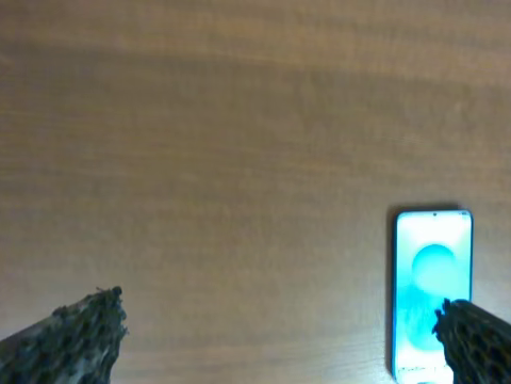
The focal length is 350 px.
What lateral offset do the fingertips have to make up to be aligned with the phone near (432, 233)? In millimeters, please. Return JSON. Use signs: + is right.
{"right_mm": 130}

